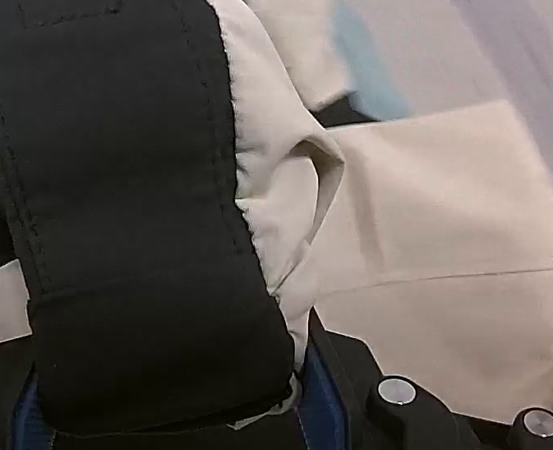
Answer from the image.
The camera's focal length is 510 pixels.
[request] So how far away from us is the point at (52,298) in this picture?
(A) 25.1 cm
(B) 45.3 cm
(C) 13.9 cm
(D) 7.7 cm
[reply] D
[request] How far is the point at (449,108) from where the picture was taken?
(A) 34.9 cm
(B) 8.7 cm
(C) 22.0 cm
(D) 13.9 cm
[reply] A
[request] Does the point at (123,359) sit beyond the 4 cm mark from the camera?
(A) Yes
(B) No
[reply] A
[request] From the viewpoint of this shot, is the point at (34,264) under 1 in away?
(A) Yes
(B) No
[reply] B
